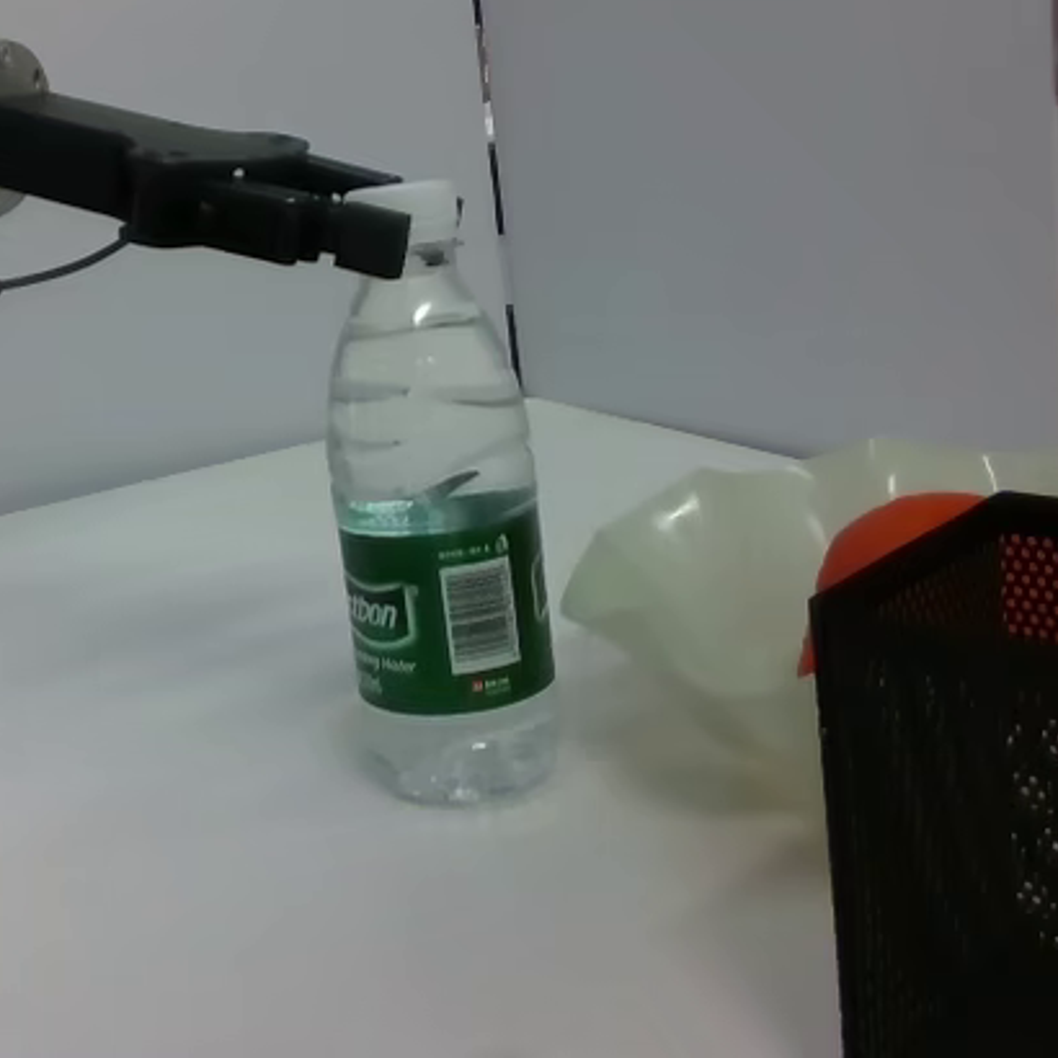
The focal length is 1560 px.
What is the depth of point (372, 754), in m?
0.474
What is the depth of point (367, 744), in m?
0.474
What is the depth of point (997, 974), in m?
0.277
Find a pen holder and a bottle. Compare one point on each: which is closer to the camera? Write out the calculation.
Pen holder: at (974, 656), depth: about 26.3 cm
Bottle: at (429, 427), depth: about 42.9 cm
Compare the depths: 26.3 < 42.9
Closer to the camera: pen holder
